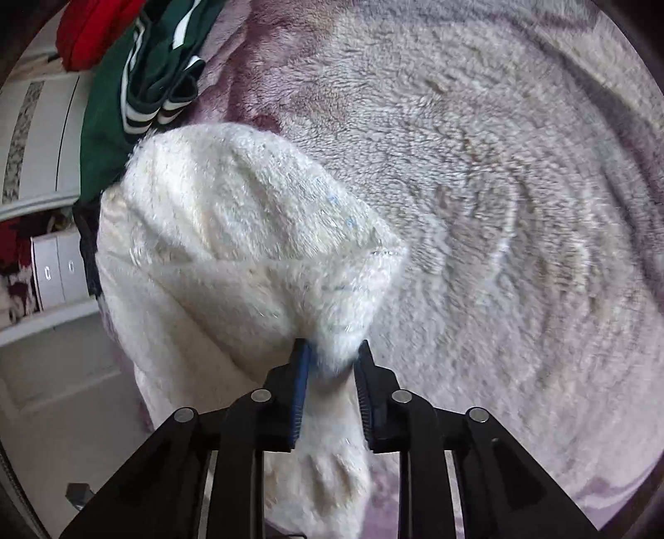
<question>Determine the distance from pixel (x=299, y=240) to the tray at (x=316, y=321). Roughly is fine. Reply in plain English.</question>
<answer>This photo doesn't show any tray.</answer>
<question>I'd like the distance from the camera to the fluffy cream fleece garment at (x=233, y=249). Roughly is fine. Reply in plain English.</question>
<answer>The distance between the lens and the fluffy cream fleece garment at (x=233, y=249) is 110 mm.</answer>
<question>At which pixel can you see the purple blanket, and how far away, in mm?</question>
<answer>(x=498, y=166), 81 mm</answer>
